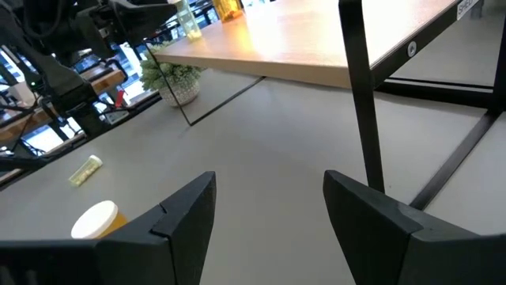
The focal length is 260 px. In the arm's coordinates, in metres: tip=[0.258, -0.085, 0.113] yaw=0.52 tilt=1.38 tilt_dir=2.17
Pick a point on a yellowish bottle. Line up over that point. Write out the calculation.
Yellowish bottle: pixel (225, 11)
Going straight down, the gripper lands: below the picture
Gap right in the picture ≈ -0.041 m
Gap up in the picture ≈ 0.379 m
Picture right, in the arm's axes = (cos(yaw), sin(yaw)) = (cos(0.52), sin(0.52)) = (0.868, 0.497)
Picture up, in the arm's axes = (-sin(yaw), cos(yaw)) = (-0.497, 0.868)
Move = gap right × picture right + gap up × picture up = -0.041 × (0.868, 0.497) + 0.379 × (-0.497, 0.868) = (-0.224, 0.309) m
Goal = tip + move = (0.258, -0.085) + (-0.224, 0.309) = (0.034, 0.224) m
Length of the move = √((-0.224)² + 0.309²) = 0.382 m
Lined up already (within 0.02 m)? 0.382 ≥ 0.02, so no
